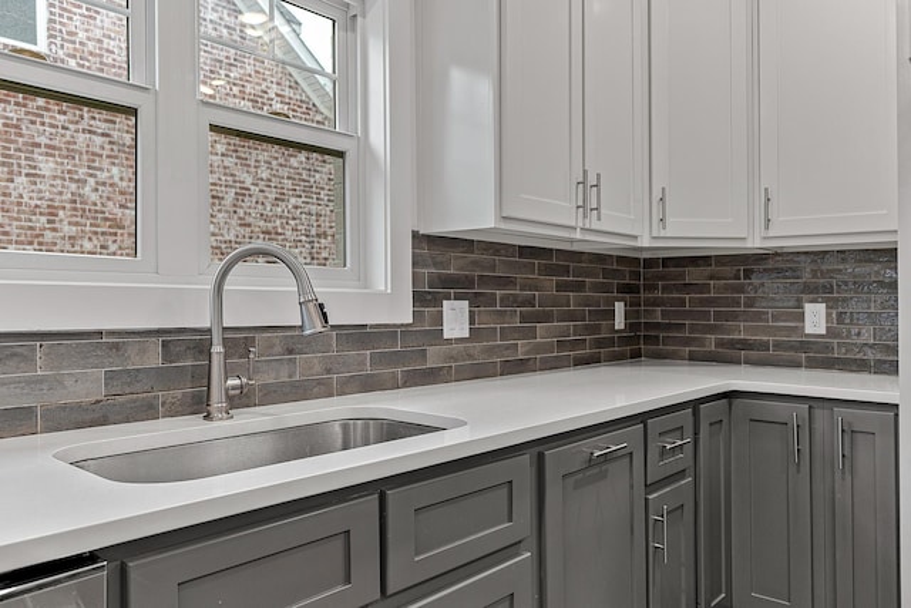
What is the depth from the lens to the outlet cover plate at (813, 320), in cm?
282.8
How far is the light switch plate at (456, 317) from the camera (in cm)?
234.2
